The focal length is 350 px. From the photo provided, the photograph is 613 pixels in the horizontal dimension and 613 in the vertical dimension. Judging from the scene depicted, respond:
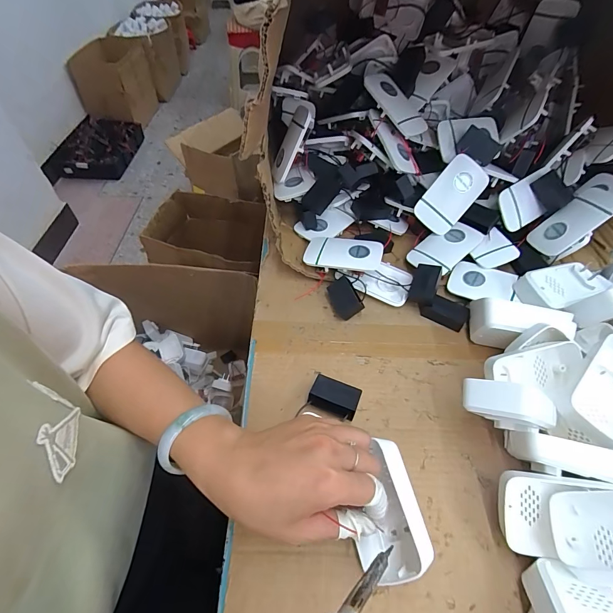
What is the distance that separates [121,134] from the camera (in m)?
2.00

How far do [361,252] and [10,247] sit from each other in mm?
341

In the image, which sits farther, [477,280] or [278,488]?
[477,280]

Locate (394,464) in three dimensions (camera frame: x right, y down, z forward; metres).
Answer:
(0.070, 0.125, 0.275)

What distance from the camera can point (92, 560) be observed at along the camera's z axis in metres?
0.25

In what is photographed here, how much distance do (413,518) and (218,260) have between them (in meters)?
0.87

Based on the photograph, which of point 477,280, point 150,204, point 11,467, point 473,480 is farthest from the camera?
point 150,204

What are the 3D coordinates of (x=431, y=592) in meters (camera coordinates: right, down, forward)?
(0.096, 0.220, 0.266)

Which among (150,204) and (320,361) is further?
(150,204)

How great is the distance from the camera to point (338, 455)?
0.24m

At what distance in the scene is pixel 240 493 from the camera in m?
0.24

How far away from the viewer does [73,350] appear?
0.29 meters

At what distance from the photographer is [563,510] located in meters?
0.28

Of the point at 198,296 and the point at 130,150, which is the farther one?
the point at 130,150

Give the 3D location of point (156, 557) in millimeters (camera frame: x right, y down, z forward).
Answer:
(-178, 299, 411)

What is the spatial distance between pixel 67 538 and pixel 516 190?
0.59 metres

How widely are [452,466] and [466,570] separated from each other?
0.256 feet

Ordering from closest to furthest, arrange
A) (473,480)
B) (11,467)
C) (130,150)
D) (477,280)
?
(11,467)
(473,480)
(477,280)
(130,150)

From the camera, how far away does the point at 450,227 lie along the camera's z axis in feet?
1.54

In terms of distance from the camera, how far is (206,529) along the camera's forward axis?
44.6cm

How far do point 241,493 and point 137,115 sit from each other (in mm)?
2397

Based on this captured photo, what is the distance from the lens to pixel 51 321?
28.1 cm

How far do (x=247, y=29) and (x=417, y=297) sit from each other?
2345 mm
